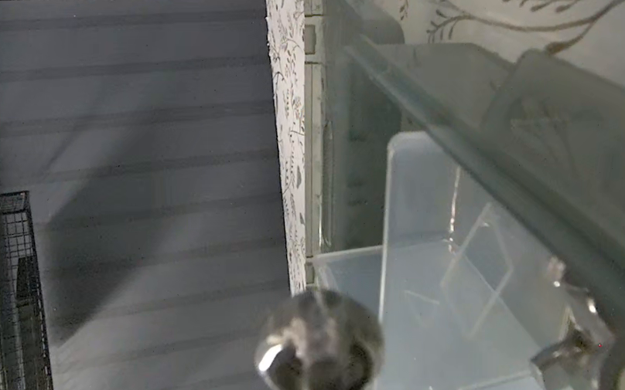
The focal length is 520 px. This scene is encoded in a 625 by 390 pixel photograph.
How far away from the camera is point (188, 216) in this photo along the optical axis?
692 millimetres

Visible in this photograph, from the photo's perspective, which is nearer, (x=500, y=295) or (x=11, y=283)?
(x=500, y=295)

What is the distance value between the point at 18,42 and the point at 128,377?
1.367ft

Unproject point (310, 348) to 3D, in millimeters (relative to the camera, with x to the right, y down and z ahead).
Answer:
(0, 23, 88)

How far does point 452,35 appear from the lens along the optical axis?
7.37 inches

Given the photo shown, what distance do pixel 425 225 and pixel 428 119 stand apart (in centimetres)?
2.3

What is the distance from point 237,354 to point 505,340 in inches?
25.09

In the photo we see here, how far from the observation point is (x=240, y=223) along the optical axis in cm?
70.9

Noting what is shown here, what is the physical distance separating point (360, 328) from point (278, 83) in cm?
49.9

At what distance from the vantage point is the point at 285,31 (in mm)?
509

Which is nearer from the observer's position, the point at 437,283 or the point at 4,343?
the point at 437,283

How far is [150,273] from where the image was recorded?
693 mm

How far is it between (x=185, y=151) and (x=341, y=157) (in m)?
0.528

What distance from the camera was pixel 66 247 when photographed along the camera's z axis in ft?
2.181

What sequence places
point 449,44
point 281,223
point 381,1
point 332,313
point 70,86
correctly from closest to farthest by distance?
1. point 332,313
2. point 449,44
3. point 381,1
4. point 70,86
5. point 281,223

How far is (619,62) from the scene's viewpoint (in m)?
0.116

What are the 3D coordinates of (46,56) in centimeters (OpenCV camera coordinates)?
(-32.3, -15.9, 62.4)

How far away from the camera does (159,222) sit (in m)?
0.685

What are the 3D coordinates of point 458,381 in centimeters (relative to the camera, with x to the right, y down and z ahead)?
(3.8, 4.5, 14.0)

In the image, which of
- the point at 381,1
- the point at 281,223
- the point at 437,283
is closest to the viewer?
the point at 437,283

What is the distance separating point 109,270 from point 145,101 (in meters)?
0.207

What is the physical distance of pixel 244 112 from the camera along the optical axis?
68.6 cm

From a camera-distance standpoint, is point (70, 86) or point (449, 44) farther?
point (70, 86)
